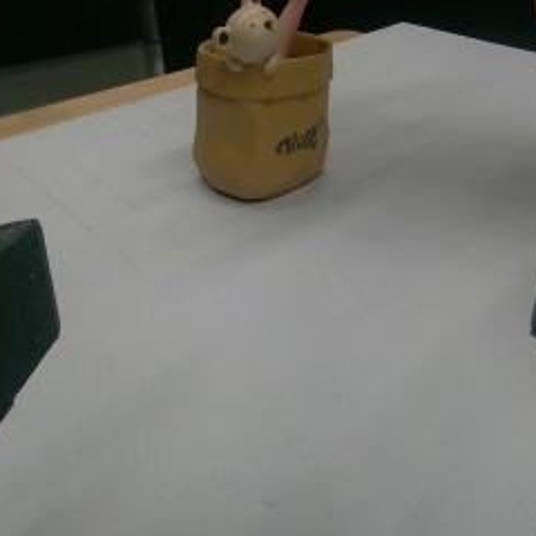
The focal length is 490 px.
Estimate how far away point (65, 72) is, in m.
1.585
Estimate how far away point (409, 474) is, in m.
0.156
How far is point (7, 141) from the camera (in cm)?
35.2
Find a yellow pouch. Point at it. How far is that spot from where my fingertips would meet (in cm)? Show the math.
Where the fingertips would meet: at (292, 247), depth ≈ 10.8 cm
Yellow pouch: at (262, 128), depth ≈ 25.9 cm
Forward = object depth − fingertip depth = 25.9 − 10.8 = 15.1 cm
Right of the fingertips ≈ -1.0 cm
Down from the fingertips ≈ -7.0 cm
Straight-line distance = √(forward² + right² + down²) = √(15.1² + (-1.0)² + (-7.0)²) = 16.7 cm
